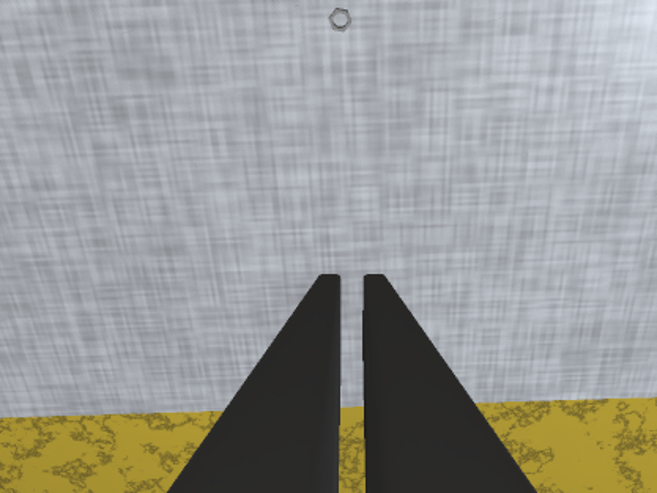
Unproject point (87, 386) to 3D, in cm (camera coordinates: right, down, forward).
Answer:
(-15.8, 9.2, 43.9)

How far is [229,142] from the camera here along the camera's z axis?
350 mm

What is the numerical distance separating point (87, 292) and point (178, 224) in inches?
3.01

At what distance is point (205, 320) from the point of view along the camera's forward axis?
1.343 ft

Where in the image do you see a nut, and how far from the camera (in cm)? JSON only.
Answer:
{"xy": [342, 27], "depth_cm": 31.5}

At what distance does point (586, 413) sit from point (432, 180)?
129.6 centimetres

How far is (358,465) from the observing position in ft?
5.130

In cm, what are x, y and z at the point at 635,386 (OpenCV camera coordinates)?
(20.5, 9.4, 42.7)

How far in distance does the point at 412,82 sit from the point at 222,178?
114 mm

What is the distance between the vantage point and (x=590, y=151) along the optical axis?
346mm

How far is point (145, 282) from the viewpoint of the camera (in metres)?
0.396

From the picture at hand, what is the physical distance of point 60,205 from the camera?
14.65 inches

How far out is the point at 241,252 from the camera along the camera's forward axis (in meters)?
0.384

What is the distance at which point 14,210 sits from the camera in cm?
37.4
